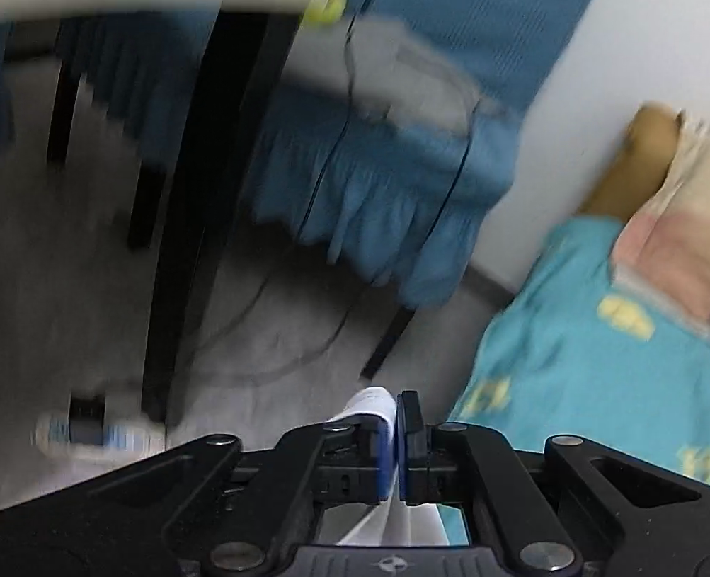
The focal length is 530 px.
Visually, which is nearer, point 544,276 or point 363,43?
point 544,276

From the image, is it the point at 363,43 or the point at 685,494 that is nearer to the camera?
the point at 685,494

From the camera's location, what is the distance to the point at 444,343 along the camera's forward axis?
1.023 meters

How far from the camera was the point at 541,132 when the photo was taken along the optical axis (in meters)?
0.963

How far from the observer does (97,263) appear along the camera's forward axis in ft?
2.768

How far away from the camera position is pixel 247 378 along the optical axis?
0.799m

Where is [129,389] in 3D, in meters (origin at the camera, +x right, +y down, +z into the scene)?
(-0.323, 0.144, 0.703)

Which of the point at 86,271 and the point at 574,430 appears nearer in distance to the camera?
the point at 574,430

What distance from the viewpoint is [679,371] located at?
47.6 centimetres

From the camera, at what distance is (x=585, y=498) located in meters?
0.075

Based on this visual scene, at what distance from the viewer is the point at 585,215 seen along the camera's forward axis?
83.3 centimetres

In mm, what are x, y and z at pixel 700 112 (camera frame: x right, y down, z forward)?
(622, -318, 775)

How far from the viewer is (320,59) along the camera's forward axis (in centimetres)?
61.5

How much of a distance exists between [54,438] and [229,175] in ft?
1.412

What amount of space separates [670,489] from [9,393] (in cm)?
77.3

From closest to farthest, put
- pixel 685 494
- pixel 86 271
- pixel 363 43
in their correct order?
1. pixel 685 494
2. pixel 363 43
3. pixel 86 271

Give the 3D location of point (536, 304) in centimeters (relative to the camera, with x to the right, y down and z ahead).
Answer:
(18.5, 1.7, 52.1)

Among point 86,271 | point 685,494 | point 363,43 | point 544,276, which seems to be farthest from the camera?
point 86,271

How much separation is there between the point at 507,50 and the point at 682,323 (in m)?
0.591

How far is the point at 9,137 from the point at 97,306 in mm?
315

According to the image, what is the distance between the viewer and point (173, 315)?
56.4 centimetres

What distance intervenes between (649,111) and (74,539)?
3.138 feet
